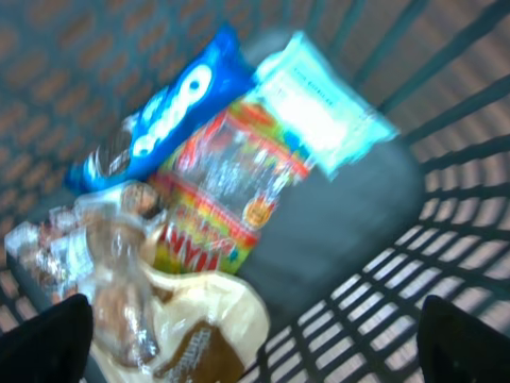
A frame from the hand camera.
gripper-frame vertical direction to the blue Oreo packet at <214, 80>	up
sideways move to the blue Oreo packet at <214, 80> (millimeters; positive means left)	31
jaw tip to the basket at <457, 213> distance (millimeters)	232
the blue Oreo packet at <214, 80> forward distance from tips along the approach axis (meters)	0.23
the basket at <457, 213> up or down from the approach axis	down
